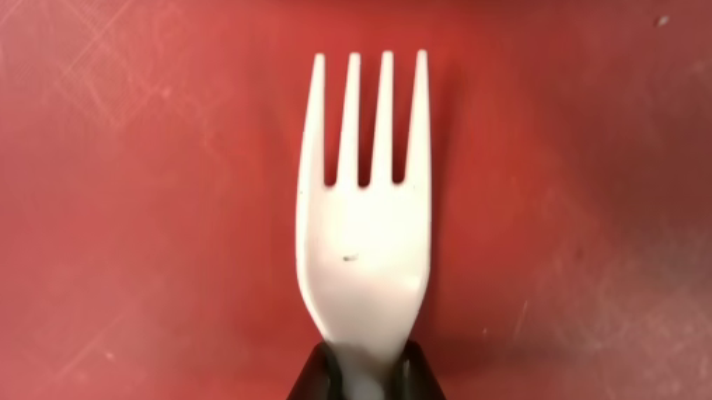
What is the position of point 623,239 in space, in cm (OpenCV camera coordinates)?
(5.6, 0.8, 9.3)

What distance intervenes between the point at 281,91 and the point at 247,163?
0.050 ft

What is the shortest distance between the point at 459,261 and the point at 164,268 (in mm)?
62

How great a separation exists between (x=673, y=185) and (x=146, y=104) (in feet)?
0.34

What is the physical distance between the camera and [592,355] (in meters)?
0.10

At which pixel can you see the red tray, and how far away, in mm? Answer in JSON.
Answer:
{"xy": [91, 233], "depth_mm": 94}

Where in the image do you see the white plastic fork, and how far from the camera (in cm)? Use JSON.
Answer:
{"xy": [363, 246], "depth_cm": 8.5}

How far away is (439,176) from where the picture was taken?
3.51 inches

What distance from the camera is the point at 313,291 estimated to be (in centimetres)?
8.7

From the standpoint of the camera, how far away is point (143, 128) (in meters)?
0.09

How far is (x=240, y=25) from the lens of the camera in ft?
0.27

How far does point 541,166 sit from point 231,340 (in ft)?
0.25

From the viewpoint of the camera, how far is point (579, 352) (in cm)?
10.1

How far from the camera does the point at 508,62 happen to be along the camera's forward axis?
84mm

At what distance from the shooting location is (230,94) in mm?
86

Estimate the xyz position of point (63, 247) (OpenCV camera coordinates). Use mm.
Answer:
(-60, 10, 95)
